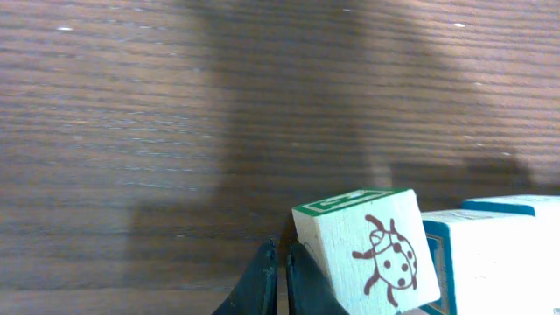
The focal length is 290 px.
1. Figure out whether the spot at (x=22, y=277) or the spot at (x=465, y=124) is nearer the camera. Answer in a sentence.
Between the spot at (x=22, y=277) and the spot at (x=465, y=124), the nearer to the camera turns out to be the spot at (x=22, y=277).
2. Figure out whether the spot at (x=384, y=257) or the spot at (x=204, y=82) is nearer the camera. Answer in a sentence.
Between the spot at (x=384, y=257) and the spot at (x=204, y=82), the nearer to the camera turns out to be the spot at (x=384, y=257).
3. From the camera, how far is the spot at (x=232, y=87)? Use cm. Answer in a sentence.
The distance between the lens and the spot at (x=232, y=87) is 10.1 cm.
